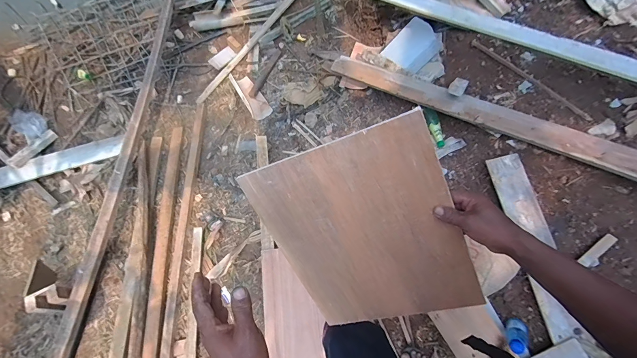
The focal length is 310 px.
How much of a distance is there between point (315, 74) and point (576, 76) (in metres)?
1.17

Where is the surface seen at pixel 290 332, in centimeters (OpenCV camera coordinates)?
(-11.0, 60.2, 121.6)

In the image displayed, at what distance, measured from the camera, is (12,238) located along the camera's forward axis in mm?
1588

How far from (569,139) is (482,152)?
0.933 ft

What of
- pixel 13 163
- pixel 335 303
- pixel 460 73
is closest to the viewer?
pixel 335 303

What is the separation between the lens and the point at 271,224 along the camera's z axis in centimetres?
60.6

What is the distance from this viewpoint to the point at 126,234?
1.53 meters

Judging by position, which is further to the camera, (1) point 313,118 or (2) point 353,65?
(1) point 313,118

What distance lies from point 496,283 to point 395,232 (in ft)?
2.79

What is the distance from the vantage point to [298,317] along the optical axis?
122.5 cm

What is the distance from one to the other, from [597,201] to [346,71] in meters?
1.14

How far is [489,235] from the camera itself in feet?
1.53

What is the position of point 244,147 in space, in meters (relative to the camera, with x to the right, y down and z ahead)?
(-0.393, -0.170, 1.663)

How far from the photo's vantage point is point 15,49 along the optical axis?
188.4cm

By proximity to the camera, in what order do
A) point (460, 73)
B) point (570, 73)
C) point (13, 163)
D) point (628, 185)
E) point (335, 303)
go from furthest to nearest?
point (13, 163)
point (460, 73)
point (570, 73)
point (628, 185)
point (335, 303)

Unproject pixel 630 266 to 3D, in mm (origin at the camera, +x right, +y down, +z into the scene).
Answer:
(1021, 285, 1016)

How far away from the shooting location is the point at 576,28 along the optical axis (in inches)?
50.41

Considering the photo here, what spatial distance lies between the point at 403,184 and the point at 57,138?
202.3 cm

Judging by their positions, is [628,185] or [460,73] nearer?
[628,185]

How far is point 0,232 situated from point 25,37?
112.2cm

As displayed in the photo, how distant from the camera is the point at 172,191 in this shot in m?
1.58

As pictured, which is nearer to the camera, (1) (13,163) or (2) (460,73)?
(2) (460,73)

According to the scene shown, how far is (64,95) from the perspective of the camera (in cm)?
181.7
